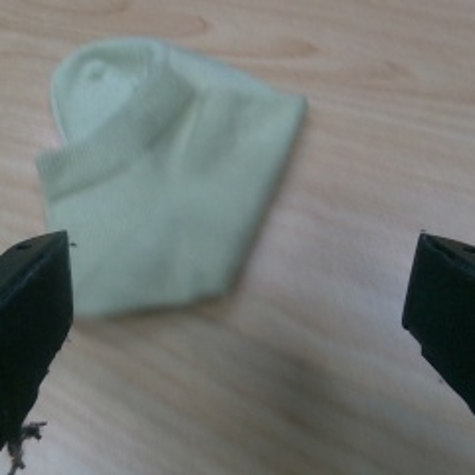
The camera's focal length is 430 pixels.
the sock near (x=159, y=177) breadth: 3 inches
